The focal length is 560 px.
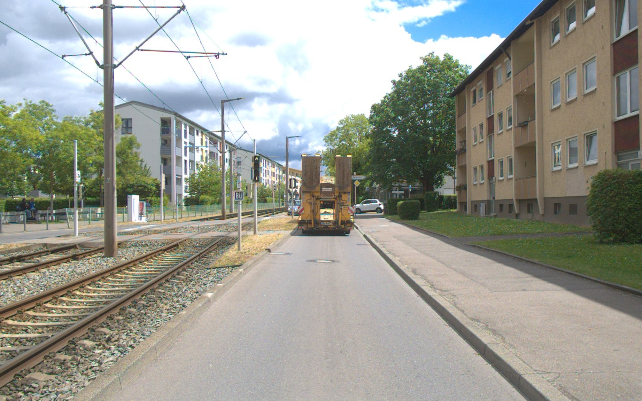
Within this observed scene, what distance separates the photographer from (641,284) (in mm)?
8449

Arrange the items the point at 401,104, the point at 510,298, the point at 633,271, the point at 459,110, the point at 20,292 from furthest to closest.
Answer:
the point at 401,104 → the point at 459,110 → the point at 20,292 → the point at 633,271 → the point at 510,298

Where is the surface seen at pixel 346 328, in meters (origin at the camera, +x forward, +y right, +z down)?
(6.87, 0.31, 1.49)

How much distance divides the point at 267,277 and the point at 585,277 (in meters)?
5.89

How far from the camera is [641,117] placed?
1847cm

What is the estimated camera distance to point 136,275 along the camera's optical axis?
13.3 meters

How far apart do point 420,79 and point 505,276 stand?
40438 millimetres

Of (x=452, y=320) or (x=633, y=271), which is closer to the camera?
(x=452, y=320)

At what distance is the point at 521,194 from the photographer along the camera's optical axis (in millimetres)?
30269

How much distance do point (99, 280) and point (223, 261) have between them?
295 centimetres

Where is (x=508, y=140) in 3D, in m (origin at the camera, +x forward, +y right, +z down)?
(33.13, 11.07, -3.38)

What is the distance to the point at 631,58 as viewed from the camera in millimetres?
19312

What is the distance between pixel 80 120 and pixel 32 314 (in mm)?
41214

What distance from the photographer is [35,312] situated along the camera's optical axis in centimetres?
892

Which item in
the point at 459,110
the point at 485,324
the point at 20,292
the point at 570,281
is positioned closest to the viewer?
the point at 485,324

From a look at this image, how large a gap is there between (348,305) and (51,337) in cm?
403

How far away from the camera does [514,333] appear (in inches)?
241

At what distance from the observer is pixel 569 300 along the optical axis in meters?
7.83

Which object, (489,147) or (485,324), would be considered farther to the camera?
(489,147)

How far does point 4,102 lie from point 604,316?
3230 cm

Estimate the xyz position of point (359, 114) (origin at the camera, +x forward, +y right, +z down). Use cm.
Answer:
(7691, 531, -1125)

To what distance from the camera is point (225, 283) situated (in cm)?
972

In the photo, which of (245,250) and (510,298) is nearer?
(510,298)
